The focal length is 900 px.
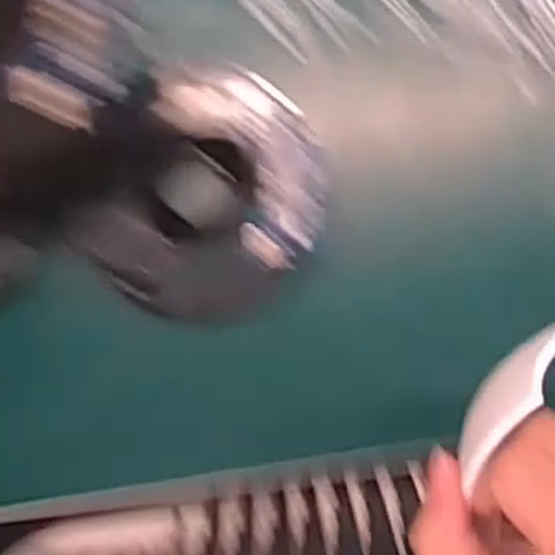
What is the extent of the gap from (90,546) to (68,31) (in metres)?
0.265

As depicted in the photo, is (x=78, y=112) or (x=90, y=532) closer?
(x=78, y=112)

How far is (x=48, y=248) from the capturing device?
37.1cm

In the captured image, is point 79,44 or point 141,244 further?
point 141,244

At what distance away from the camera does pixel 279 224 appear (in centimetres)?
36.7

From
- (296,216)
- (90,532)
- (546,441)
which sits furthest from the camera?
(90,532)

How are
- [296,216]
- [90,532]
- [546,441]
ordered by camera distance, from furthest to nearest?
[90,532], [296,216], [546,441]

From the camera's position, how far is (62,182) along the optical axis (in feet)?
1.214

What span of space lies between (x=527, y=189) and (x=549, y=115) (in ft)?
0.115

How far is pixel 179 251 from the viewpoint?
0.378 m

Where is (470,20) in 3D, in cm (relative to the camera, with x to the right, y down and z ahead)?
(8.5, -11.3, 38.9)

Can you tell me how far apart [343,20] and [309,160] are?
0.069 m

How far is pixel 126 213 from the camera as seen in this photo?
0.374 meters

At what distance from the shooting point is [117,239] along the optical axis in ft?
1.229

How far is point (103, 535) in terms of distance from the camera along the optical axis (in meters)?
0.451

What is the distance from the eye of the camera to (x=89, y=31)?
26.5cm

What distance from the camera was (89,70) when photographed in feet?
0.888

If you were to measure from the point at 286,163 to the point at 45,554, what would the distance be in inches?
8.69

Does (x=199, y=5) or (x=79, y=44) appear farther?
(x=199, y=5)

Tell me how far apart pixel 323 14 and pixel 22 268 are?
16.7 cm

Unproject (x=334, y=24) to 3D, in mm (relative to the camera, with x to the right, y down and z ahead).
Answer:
(25, -112, 393)

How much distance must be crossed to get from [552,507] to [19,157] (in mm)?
241

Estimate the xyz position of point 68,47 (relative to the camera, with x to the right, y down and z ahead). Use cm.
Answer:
(-6.0, -6.7, 26.5)
